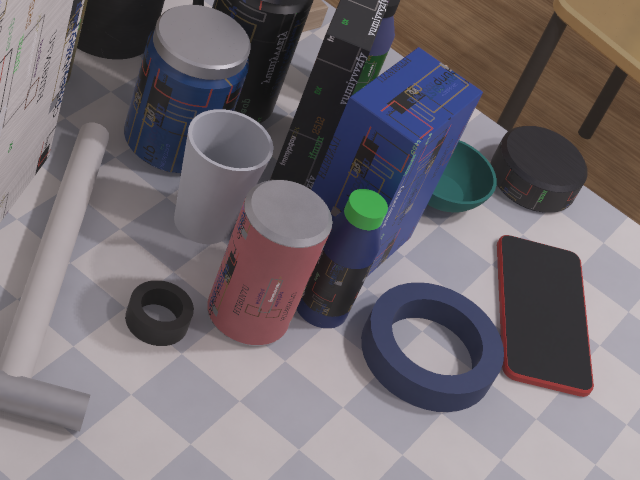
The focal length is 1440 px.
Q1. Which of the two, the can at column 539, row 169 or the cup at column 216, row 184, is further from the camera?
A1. the can

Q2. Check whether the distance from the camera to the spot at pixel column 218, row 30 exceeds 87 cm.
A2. yes

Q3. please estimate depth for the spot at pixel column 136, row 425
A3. 102.3 cm

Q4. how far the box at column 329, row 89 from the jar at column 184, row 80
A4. 11.6 cm

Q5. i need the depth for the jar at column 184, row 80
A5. 113.1 cm

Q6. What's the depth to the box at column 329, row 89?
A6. 115.1 cm

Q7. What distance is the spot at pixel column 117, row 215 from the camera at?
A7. 115.5 cm

